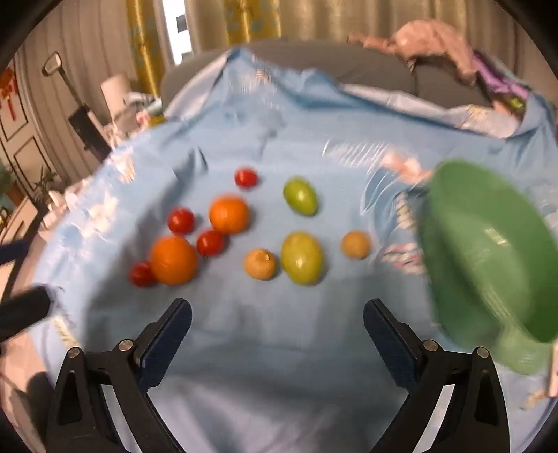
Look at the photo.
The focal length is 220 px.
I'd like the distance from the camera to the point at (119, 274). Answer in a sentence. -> The point at (119, 274) sits about 17.2 cm away.
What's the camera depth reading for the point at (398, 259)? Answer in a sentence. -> That's 14.9 cm.
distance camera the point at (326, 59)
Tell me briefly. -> 39.0 cm from the camera.
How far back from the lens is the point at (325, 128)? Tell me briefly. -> Around 36.1 cm.
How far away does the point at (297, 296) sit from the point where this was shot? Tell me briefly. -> 16.8 cm or so.
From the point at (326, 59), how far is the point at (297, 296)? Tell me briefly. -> Estimated: 55.5 cm.
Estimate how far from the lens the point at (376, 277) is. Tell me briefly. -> Around 16.0 cm.
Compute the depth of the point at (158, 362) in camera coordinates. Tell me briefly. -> Close to 6.7 cm.
